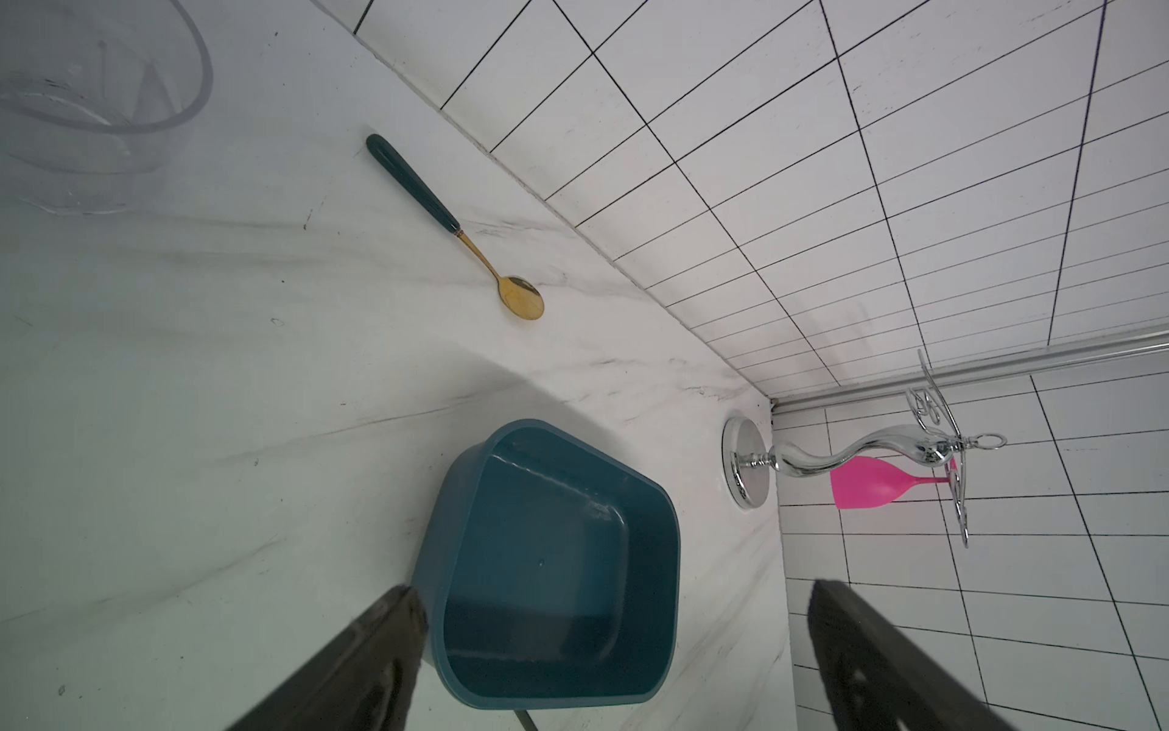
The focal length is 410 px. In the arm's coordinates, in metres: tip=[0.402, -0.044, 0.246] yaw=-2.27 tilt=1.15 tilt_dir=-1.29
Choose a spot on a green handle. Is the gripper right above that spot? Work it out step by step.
Green handle: pixel (383, 153)
Spot straight below the gripper: (283, 571)
Error right in the picture ≈ -0.006 m, after correcting for the viewing angle (in raw pixels, the point is right of the landing spot)
Error up in the picture ≈ 0.279 m
Picture right, in the arm's axes = (cos(yaw), sin(yaw)) = (cos(-2.27), sin(-2.27)) = (-0.644, -0.765)
Picture up, in the arm's axes = (-sin(yaw), cos(yaw)) = (0.765, -0.644)
Move = error right × picture right + error up × picture up = -0.006 × (-0.644, -0.765) + 0.279 × (0.765, -0.644) = (0.217, -0.175) m
New position = tip + move = (0.402, -0.044) + (0.217, -0.175) = (0.619, -0.219) m
Distance to move = √(0.217² + (-0.175)²) = 0.279 m
Lined up (within 0.02 m)? 0.279 ≥ 0.02, so no
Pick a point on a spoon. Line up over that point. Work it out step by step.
Spoon: pixel (521, 298)
Spot straight below the gripper: (283, 571)
Error right in the picture ≈ 0.138 m
Error up in the picture ≈ 0.223 m
Picture right, in the arm's axes = (cos(yaw), sin(yaw)) = (cos(-2.27), sin(-2.27)) = (-0.644, -0.765)
Picture up, in the arm's axes = (-sin(yaw), cos(yaw)) = (0.765, -0.644)
Move = error right × picture right + error up × picture up = 0.138 × (-0.644, -0.765) + 0.223 × (0.765, -0.644) = (0.082, -0.249) m
New position = tip + move = (0.402, -0.044) + (0.082, -0.249) = (0.484, -0.293) m
Distance to move = √(0.082² + (-0.249)²) = 0.262 m
Lined up before moving (within 0.02 m)? 0.262 ≥ 0.02, so no
